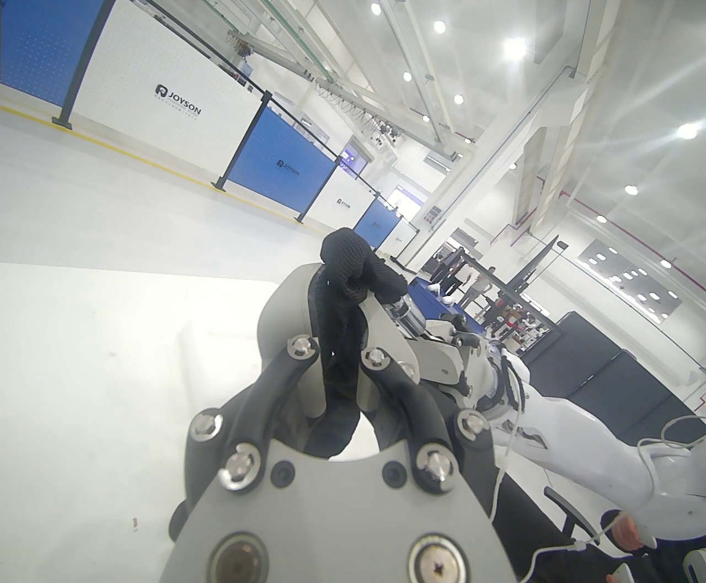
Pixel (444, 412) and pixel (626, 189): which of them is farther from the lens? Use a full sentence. Between pixel (444, 412) and pixel (626, 189), the greater distance from the camera belongs to pixel (626, 189).
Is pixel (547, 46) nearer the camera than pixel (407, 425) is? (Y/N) N
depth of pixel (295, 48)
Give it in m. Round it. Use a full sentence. Pixel (295, 48) lies at roughly 4.6 m from the camera.
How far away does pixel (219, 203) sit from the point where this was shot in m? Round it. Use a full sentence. Along the camera's viewing axis, pixel (219, 203) is 2.9 m out.
